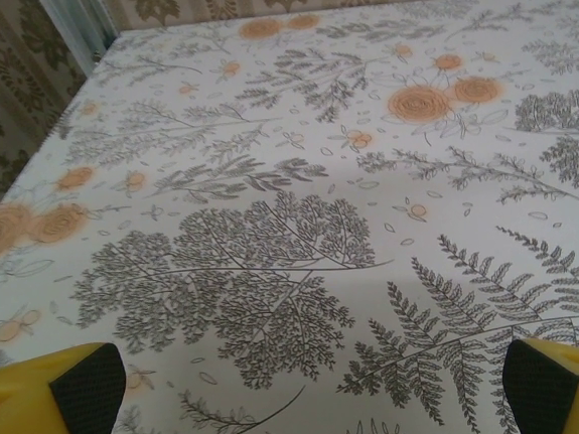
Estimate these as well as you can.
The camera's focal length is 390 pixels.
Between the spot at pixel column 15, row 50 and the spot at pixel column 386, row 225, the one that lies farther from the camera is the spot at pixel column 15, row 50.
From the look of it, the spot at pixel column 44, row 41 is 0.390 meters from the camera.
In camera coordinates, the spot at pixel column 236, row 266 has a depth of 0.204 meters.
The camera sees the spot at pixel column 486, row 109 at a depth of 0.249 meters.
